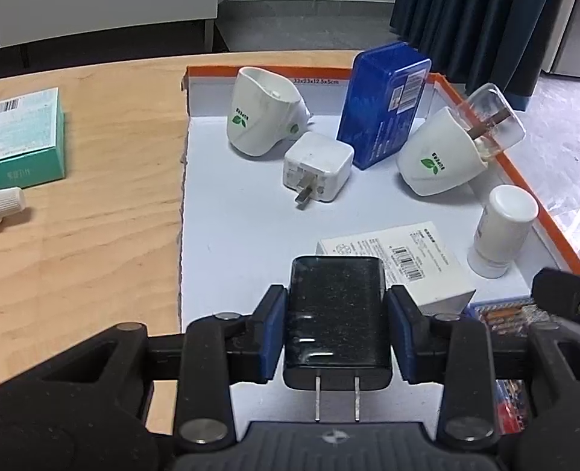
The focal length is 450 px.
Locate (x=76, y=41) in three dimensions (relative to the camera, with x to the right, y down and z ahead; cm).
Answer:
(-74.2, -62.9, 130.1)

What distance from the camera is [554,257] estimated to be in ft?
0.82

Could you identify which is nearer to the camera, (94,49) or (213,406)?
(213,406)

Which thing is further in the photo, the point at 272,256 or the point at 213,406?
the point at 272,256

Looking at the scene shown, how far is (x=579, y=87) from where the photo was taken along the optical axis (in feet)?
4.94

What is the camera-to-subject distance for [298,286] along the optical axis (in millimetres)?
153

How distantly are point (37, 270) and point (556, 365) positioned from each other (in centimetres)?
28.3

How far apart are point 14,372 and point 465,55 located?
4.587 feet

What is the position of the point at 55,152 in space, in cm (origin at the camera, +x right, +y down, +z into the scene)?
(-17.6, -5.7, 30.0)

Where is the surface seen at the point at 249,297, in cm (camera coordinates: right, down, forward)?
(-2.3, 3.6, 25.9)

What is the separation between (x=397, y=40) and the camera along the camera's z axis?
5.066 feet

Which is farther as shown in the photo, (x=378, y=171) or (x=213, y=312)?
(x=378, y=171)

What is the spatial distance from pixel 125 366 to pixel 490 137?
11.28 inches

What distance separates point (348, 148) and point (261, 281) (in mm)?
118

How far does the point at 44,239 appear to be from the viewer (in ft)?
0.90

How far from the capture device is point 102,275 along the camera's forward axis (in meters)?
0.26

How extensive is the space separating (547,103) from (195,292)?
151.8 centimetres

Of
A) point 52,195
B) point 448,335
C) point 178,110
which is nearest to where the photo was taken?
point 448,335

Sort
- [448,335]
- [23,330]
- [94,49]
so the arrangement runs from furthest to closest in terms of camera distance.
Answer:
[94,49] → [23,330] → [448,335]

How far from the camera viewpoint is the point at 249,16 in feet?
5.12

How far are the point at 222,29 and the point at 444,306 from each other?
4.820 feet

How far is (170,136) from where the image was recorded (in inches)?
14.31

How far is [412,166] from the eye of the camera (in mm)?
309
